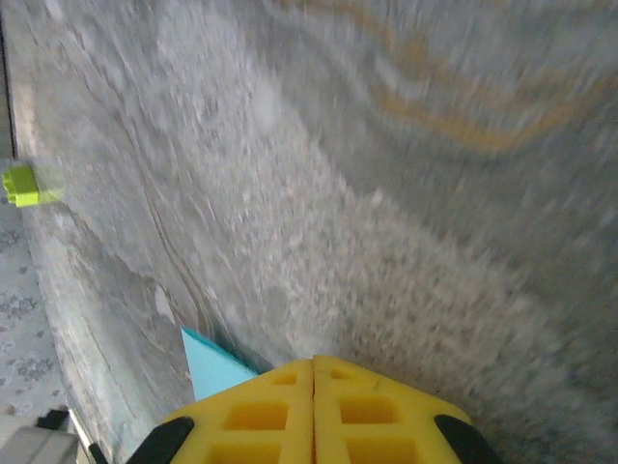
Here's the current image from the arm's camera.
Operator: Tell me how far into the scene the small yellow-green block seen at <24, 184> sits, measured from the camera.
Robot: 15.2 inches
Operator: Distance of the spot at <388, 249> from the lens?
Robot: 3.1 inches
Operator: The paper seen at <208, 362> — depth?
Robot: 5.8 inches
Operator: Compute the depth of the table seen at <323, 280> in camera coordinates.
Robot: 3.7 inches
